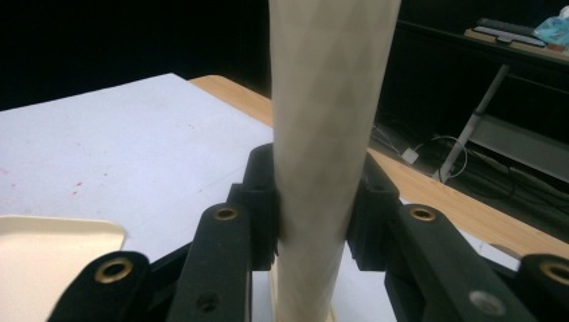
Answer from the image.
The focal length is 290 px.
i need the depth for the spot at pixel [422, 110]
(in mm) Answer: ~1563 mm
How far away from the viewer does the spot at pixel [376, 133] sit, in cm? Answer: ~180.5 cm
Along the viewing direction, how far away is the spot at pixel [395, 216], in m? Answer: ~0.075 m
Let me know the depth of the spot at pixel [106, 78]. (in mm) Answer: ~878 mm
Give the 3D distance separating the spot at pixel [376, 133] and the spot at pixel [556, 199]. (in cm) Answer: ~95.1 cm
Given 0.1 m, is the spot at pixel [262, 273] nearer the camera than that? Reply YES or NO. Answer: NO
